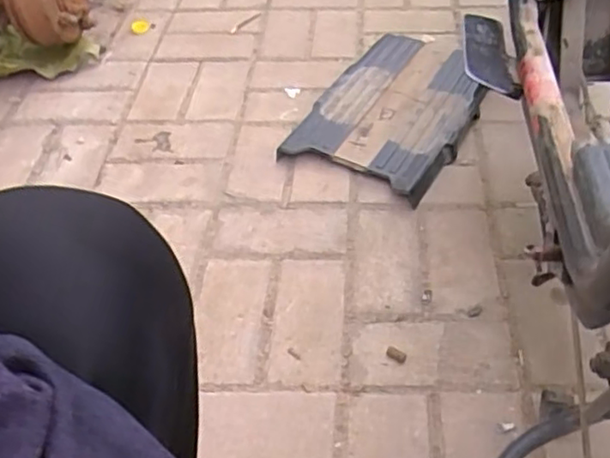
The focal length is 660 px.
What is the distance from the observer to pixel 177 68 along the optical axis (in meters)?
1.31

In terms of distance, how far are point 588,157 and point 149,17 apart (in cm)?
118.8

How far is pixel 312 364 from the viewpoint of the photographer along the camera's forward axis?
31.29 inches

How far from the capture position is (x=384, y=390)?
0.76 metres

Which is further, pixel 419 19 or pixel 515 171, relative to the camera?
pixel 419 19

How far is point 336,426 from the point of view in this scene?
2.421 ft

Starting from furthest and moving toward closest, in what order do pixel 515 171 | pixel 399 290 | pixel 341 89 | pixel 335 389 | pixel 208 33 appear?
1. pixel 208 33
2. pixel 341 89
3. pixel 515 171
4. pixel 399 290
5. pixel 335 389

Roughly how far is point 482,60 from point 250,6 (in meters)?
0.77

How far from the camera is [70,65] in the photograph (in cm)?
129.2

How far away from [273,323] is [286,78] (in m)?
0.57

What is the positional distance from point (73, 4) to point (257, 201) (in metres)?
0.55

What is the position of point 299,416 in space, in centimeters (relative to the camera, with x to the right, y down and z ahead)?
(-0.5, 20.7, 74.5)

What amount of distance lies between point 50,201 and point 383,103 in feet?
2.89

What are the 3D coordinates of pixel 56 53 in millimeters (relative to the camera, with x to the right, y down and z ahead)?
(-459, -326, 1246)

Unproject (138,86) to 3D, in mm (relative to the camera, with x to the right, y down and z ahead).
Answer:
(-314, -272, 1267)

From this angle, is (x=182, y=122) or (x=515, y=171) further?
(x=182, y=122)

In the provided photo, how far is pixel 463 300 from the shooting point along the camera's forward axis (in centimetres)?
84.5

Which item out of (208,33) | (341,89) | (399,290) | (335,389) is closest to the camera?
(335,389)

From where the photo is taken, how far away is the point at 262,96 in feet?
3.99

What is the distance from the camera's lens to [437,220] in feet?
3.13

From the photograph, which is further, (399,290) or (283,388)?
(399,290)

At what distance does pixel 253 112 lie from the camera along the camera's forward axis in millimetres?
1180

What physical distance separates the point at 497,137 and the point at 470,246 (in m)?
0.27
